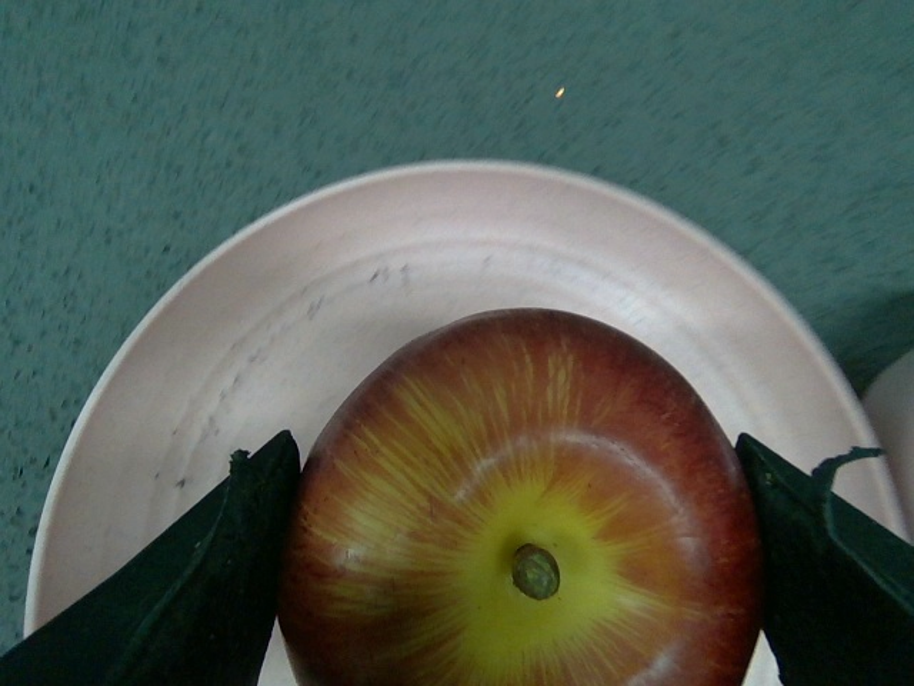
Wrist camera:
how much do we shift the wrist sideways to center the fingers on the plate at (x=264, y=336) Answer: left by 6.6 cm
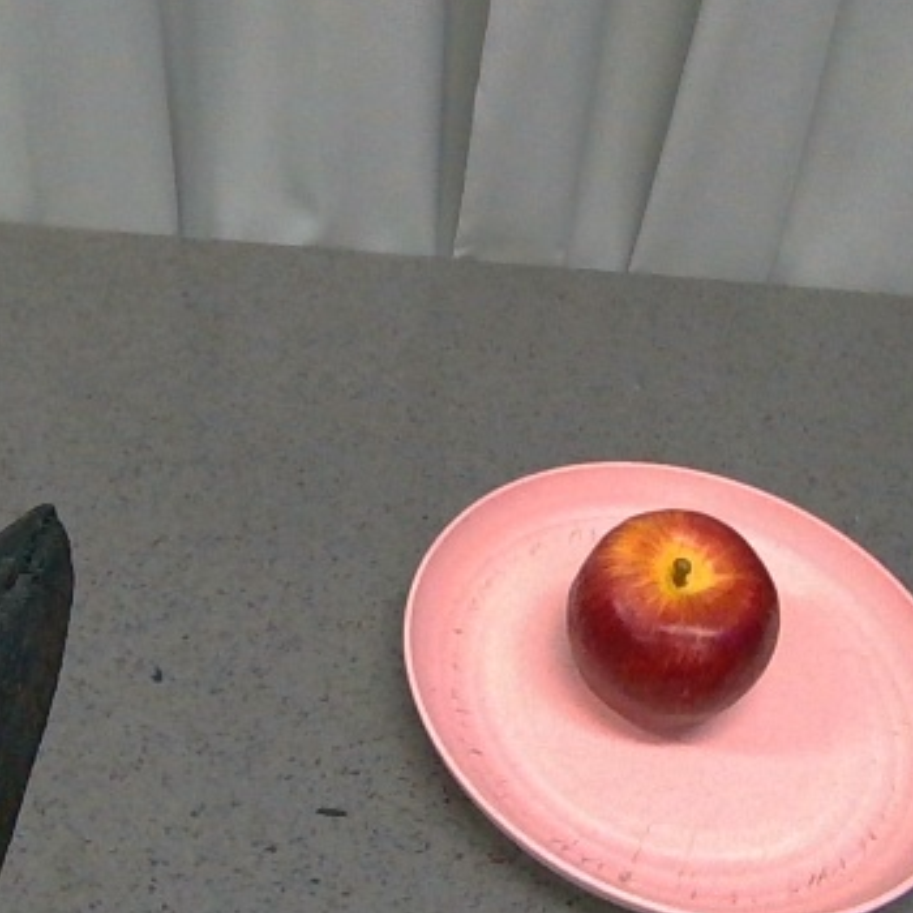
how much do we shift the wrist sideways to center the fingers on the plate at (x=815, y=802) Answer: right by 14.5 cm
